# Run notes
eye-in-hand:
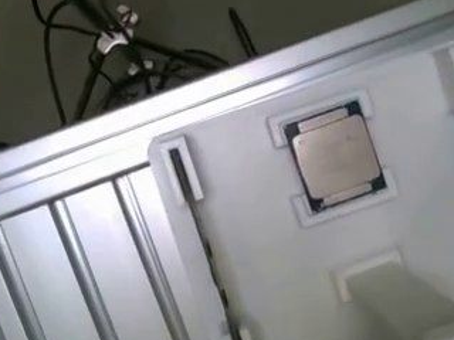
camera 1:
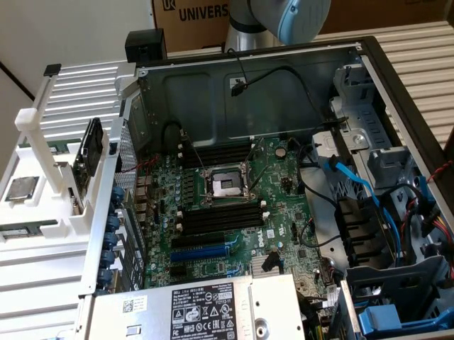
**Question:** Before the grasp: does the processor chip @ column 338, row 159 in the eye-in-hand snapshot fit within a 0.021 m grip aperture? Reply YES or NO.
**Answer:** NO.

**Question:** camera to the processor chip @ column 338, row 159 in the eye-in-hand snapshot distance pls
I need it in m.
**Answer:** 0.307 m.

